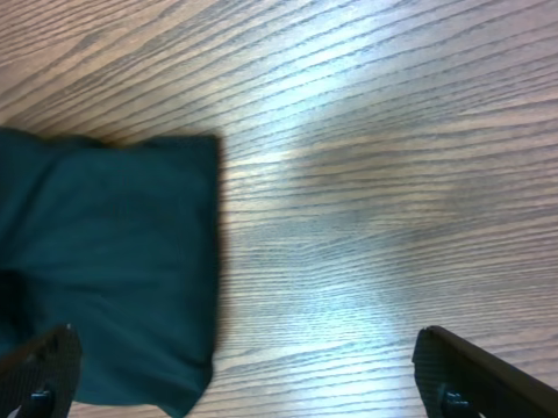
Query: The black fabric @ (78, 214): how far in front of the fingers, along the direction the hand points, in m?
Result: 0.220 m
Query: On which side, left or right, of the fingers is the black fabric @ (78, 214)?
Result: Left
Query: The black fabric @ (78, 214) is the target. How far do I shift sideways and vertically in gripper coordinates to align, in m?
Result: Left 0.146 m and down 0.069 m
